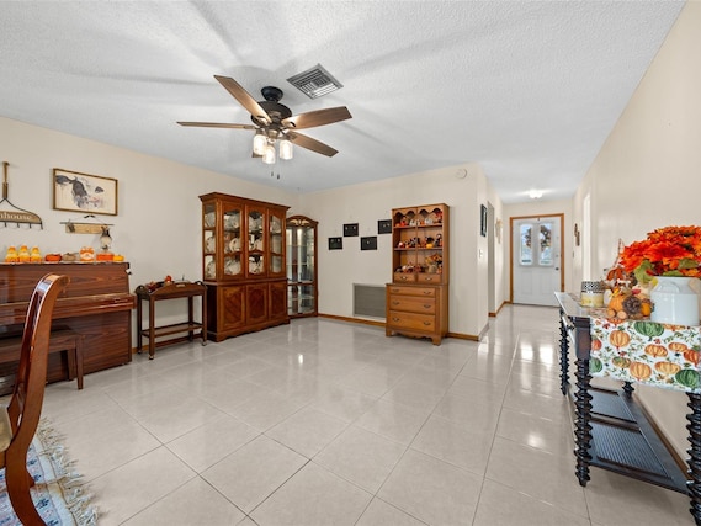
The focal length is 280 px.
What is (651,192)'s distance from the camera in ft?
6.81

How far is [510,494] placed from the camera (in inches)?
58.8

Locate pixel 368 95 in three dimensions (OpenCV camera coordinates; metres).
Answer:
(0.15, -1.43, 2.43)

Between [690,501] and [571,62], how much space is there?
2.62 m

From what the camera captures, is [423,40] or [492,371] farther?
[492,371]

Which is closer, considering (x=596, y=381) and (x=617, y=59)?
(x=617, y=59)

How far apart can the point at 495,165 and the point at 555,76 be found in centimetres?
223

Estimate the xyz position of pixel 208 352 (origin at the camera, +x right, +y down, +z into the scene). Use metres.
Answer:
(-1.85, 1.17, 3.66)

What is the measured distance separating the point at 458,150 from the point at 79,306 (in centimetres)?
463

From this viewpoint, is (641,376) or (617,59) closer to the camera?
(641,376)

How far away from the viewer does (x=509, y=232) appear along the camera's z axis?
7288 millimetres

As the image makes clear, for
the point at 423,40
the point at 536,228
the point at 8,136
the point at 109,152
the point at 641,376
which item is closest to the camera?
the point at 641,376

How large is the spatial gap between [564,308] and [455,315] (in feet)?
8.46

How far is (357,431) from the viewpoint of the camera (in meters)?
2.01

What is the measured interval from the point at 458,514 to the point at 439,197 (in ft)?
13.1

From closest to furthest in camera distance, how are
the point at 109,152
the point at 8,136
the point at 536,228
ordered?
the point at 8,136 → the point at 109,152 → the point at 536,228

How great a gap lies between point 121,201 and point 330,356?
130 inches

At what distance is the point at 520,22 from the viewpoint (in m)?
1.69

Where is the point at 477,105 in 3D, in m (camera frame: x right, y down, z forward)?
(1.15, -1.43, 2.61)

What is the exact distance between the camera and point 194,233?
4.32 meters

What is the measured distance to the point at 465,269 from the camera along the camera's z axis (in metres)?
4.35

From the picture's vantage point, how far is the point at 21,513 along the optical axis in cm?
120

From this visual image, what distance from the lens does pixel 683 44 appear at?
1.63 m
